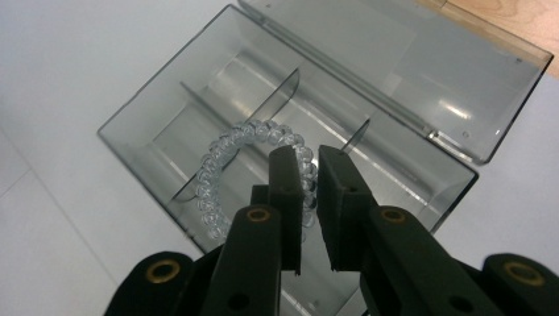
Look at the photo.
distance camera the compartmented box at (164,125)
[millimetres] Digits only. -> 220
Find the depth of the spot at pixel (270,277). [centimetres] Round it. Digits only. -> 5
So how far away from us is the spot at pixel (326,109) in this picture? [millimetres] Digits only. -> 205
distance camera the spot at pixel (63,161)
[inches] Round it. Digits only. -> 9
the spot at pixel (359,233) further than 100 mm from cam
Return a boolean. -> false
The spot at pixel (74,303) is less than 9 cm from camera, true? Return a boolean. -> false
